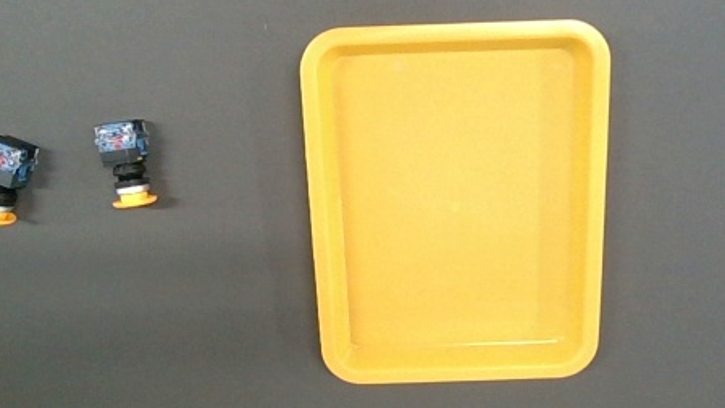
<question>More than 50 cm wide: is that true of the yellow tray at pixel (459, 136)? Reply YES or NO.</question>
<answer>NO.</answer>
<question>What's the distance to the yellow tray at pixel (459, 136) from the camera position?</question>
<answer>Approx. 574 mm.</answer>
